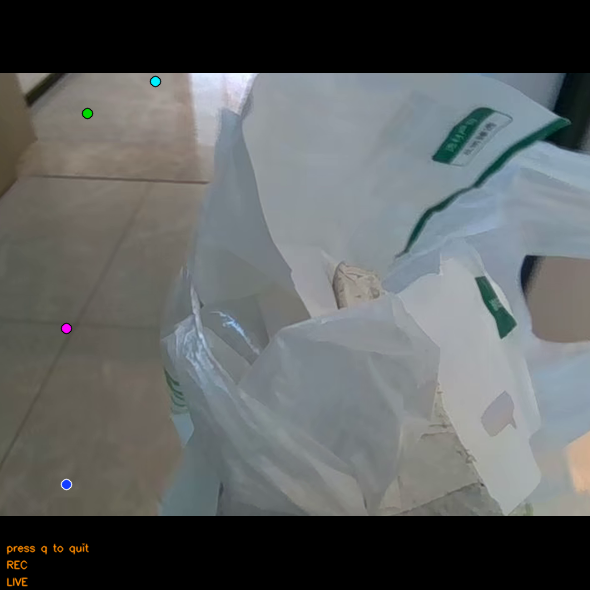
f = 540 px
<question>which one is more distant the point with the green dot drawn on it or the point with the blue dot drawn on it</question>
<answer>point with the green dot drawn on it</answer>
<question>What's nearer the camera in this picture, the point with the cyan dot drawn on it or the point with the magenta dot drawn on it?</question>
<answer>point with the magenta dot drawn on it</answer>
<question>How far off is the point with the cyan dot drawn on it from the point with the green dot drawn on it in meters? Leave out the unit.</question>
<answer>0.39</answer>
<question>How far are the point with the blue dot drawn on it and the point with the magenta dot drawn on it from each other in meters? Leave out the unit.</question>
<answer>0.39</answer>
